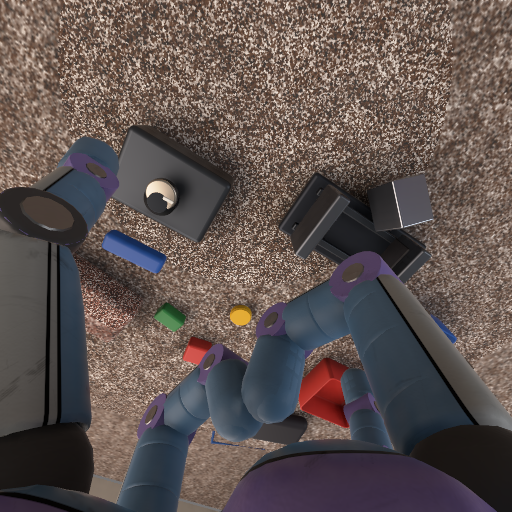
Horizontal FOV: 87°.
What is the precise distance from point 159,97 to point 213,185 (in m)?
0.139

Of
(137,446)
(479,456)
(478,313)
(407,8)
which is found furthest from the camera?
(478,313)

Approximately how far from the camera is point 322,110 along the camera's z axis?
358 mm

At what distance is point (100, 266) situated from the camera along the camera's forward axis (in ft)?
1.515

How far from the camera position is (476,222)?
42.8 cm

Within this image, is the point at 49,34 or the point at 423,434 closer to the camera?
the point at 423,434

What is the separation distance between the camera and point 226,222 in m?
0.427

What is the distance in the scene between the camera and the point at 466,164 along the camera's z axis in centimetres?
38.9

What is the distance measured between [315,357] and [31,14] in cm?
67.6

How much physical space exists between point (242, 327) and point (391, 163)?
37.8cm

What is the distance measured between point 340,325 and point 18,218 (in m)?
0.101

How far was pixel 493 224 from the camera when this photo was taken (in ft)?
1.408

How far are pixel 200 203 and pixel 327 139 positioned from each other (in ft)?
0.651

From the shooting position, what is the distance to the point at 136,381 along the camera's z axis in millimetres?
589

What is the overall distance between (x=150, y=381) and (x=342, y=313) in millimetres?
615

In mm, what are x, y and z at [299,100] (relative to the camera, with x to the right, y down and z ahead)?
(58, -206, 353)

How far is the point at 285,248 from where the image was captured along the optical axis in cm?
44.7

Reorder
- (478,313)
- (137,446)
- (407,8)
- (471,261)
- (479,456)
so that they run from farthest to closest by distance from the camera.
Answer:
(478,313), (471,261), (407,8), (137,446), (479,456)

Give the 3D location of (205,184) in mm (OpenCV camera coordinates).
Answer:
(-65, -92, 341)

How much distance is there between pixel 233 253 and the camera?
0.451 meters

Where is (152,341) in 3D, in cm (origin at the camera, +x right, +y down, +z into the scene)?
(-20.9, 17.2, 53.7)

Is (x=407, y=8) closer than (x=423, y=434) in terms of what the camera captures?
No

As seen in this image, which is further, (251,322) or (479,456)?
(251,322)
